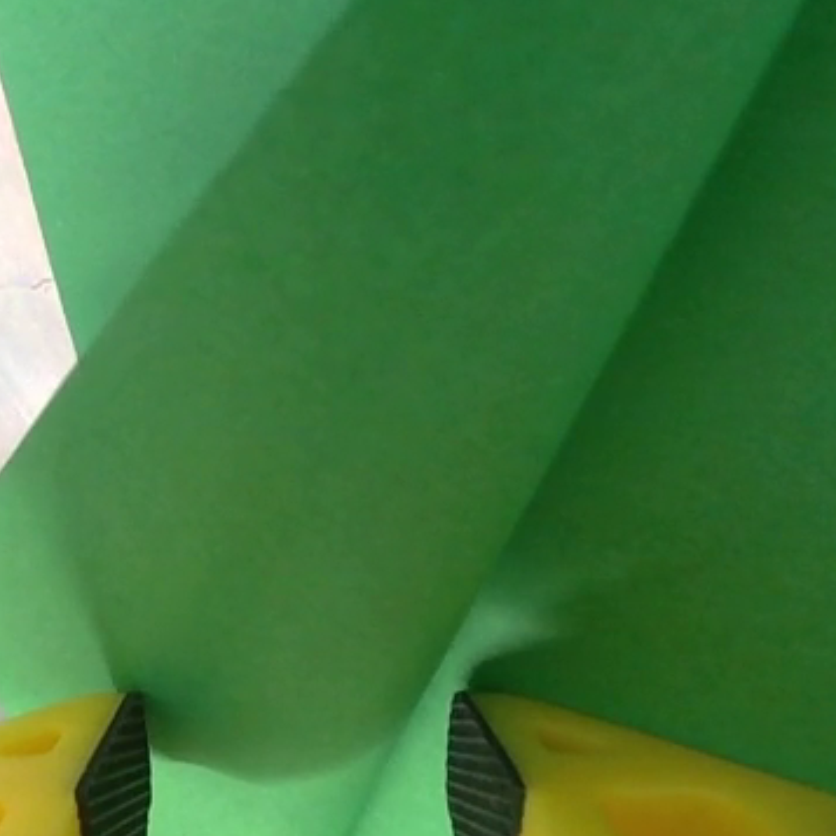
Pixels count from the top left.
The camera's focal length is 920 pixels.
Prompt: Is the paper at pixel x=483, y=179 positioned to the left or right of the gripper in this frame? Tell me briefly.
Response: The paper at pixel x=483, y=179 lies to the gripper's right.

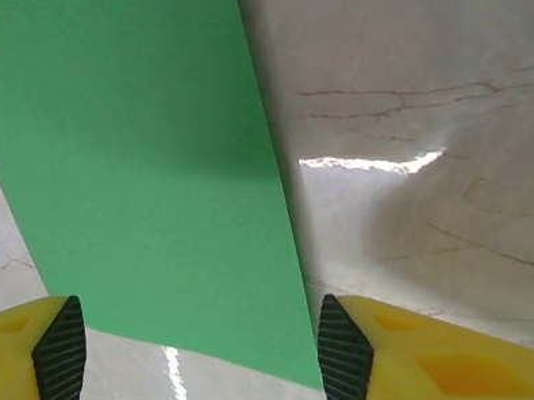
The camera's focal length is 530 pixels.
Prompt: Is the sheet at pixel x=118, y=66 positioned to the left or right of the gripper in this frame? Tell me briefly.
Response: The sheet at pixel x=118, y=66 lies to the gripper's left.

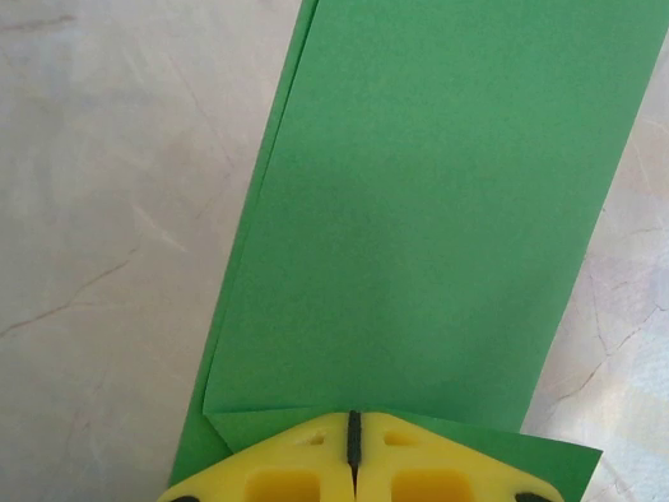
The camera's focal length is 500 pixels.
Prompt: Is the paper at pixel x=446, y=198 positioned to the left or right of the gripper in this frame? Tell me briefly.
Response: The paper at pixel x=446, y=198 lies to the gripper's right.

